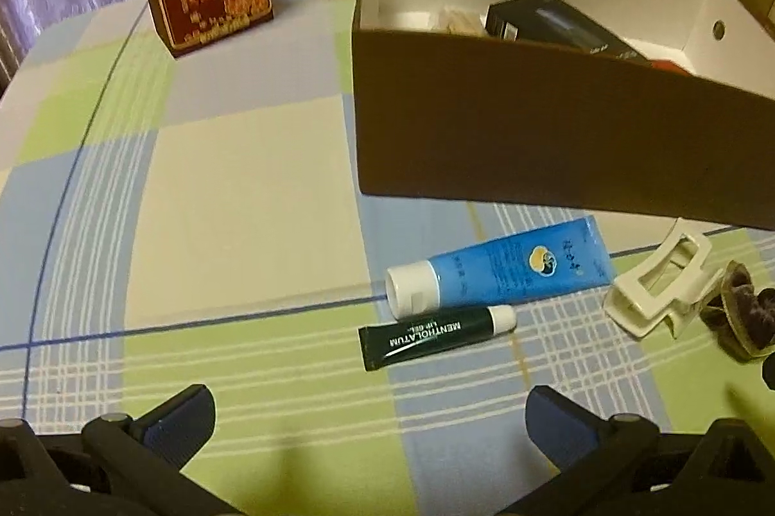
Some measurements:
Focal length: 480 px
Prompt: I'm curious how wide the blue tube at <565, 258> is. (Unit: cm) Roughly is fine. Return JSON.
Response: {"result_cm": 4}

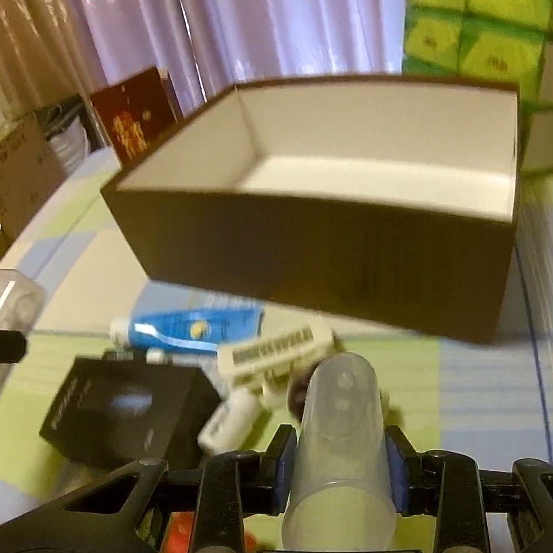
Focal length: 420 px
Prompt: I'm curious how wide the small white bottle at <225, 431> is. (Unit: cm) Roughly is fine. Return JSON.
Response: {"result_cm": 3}

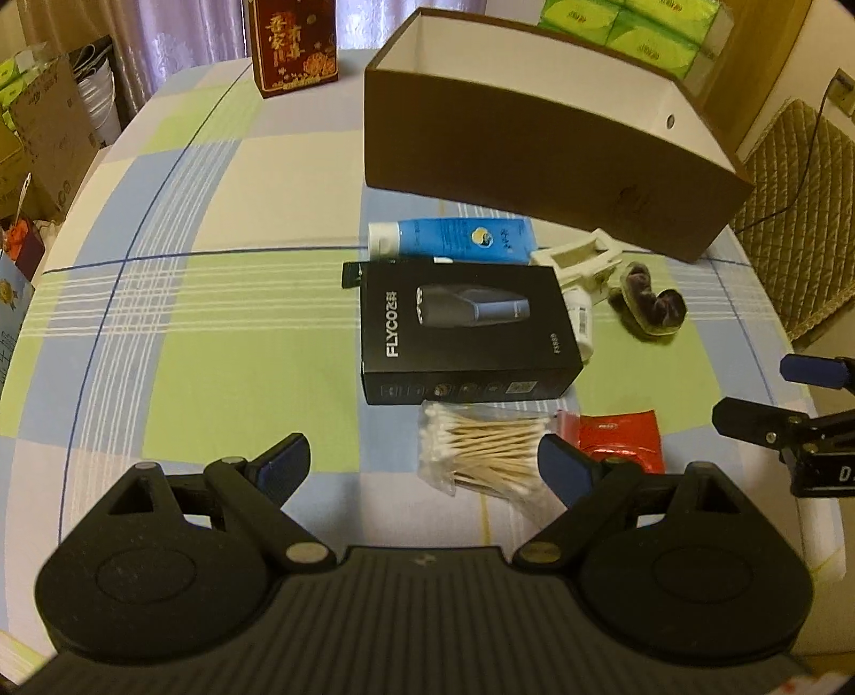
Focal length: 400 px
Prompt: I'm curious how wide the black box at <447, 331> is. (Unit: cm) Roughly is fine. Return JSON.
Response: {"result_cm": 9}

